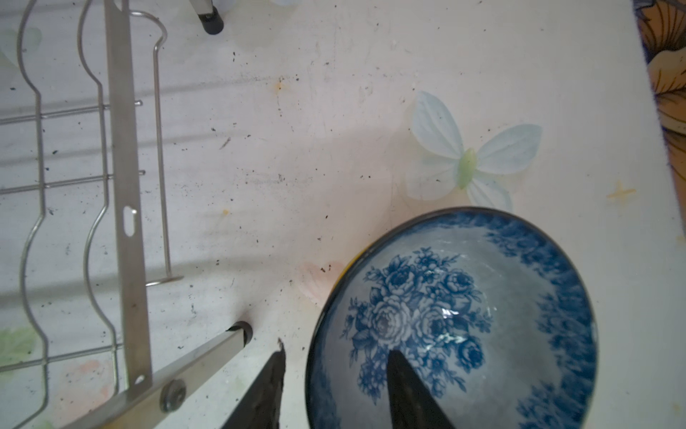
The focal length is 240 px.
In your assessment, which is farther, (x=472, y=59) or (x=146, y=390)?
(x=472, y=59)

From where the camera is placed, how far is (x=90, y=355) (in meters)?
0.166

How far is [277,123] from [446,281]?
160mm

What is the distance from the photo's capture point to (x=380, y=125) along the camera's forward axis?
190 millimetres

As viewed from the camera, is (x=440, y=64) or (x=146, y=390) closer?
(x=146, y=390)

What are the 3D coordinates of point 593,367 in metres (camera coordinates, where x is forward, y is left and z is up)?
(0.097, -0.104, -0.053)

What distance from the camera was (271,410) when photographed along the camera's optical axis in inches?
3.12

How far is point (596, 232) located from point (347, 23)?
251 mm

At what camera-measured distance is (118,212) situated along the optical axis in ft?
0.314

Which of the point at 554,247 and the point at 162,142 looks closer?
the point at 554,247

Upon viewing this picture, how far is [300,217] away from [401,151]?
9.3cm

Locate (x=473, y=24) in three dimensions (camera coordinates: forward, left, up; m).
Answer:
(0.203, -0.116, 0.160)

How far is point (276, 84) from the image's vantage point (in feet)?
0.629

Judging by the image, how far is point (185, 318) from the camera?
17.0 centimetres

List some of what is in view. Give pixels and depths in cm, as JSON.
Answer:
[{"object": "blue-and-white bowl", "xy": [463, 315], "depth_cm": 13.9}]

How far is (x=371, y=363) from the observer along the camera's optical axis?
0.126 meters

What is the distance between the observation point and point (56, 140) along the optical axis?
0.182 meters

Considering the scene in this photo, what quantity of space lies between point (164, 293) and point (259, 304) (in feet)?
0.222
